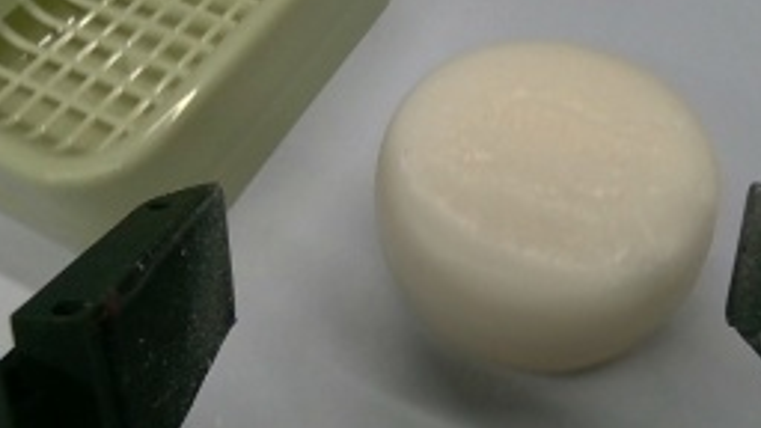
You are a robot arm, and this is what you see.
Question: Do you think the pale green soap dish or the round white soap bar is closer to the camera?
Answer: the round white soap bar

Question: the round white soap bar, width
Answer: 61 mm

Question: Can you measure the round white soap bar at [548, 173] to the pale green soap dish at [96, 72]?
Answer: 116 mm

